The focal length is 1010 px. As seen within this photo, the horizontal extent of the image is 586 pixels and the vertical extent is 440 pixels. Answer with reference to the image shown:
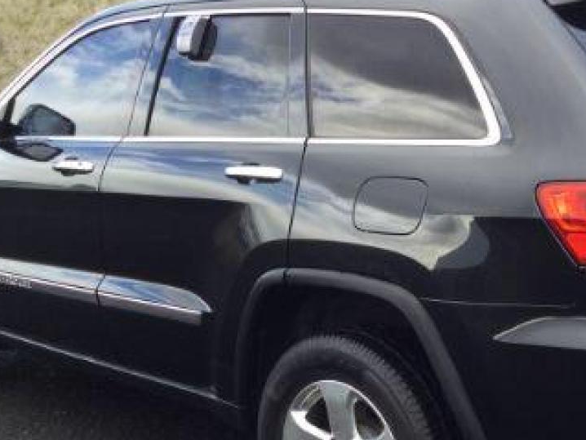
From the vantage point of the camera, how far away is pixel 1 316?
4.36 meters

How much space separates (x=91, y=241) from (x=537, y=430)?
1.95 m

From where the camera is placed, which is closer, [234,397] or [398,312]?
[398,312]

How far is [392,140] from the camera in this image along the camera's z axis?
2921 millimetres

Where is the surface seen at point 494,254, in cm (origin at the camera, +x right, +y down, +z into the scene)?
(52, 9, 255)

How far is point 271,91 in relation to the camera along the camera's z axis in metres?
3.35

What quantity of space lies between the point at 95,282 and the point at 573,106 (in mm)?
1990

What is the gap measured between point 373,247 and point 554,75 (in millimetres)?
674

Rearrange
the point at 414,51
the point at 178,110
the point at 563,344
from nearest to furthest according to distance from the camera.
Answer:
the point at 563,344 → the point at 414,51 → the point at 178,110

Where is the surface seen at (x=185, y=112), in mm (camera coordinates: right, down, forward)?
(-372, -374, 3607)

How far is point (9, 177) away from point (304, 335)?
1.70 metres

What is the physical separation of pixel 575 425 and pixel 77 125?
241 cm

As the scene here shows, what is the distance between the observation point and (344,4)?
320cm

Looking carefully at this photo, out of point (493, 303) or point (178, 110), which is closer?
point (493, 303)

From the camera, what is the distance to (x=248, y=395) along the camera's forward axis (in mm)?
3335

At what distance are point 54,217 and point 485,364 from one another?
6.77ft

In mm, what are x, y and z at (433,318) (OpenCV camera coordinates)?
(376, 263, 2662)

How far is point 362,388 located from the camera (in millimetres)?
2859

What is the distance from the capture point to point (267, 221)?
311cm

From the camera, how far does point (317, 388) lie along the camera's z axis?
303 cm

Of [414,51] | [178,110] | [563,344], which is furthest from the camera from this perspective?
[178,110]

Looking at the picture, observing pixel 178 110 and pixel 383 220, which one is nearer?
pixel 383 220

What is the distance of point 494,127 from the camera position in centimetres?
269
